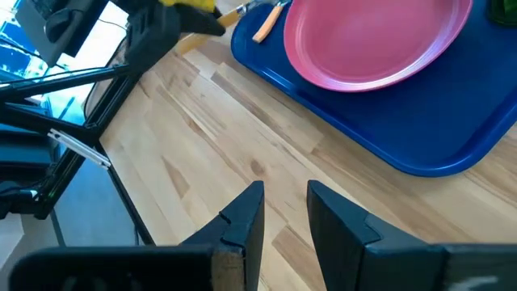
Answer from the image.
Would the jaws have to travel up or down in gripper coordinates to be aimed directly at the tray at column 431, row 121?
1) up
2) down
2
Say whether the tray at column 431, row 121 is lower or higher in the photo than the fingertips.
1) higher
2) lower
1
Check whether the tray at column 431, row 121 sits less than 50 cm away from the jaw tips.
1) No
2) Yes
2
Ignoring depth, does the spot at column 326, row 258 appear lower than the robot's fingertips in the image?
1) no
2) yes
2
